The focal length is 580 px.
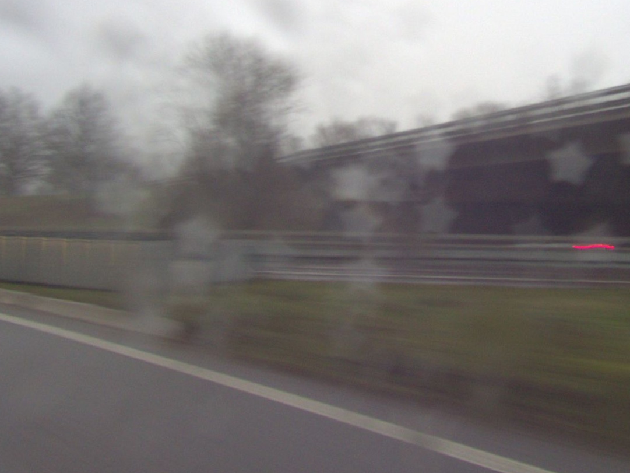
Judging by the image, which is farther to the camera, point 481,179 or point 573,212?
point 481,179

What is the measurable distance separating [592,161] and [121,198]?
49741 millimetres

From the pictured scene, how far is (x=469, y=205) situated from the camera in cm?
4322

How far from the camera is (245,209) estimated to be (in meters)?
45.3

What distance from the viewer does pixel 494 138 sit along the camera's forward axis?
3352 centimetres

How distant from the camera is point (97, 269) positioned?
1011cm

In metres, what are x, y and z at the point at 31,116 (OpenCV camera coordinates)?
(-32.17, -13.65, 71.66)

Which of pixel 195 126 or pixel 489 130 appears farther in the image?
pixel 195 126

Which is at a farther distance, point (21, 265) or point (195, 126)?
point (195, 126)

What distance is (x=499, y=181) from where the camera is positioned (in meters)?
44.9

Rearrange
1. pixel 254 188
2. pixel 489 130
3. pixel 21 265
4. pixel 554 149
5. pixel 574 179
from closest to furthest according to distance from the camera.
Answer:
pixel 21 265 < pixel 554 149 < pixel 489 130 < pixel 574 179 < pixel 254 188

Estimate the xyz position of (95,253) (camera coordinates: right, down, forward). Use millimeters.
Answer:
(-3538, 241, 10176)

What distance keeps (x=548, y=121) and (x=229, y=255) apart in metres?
22.1

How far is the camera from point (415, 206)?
4374 centimetres

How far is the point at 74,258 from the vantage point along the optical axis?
10402mm

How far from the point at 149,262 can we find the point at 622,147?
3078 centimetres

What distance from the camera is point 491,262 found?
11.2m

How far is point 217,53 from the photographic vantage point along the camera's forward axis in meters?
2.97

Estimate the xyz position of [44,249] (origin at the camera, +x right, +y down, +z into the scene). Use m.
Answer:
(-4.68, 0.20, 11.02)

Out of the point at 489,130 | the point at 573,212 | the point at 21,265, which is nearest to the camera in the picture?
the point at 21,265

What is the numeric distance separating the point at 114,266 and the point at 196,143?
36.1 metres

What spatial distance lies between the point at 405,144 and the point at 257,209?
13.2 meters

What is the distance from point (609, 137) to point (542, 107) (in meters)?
4.37
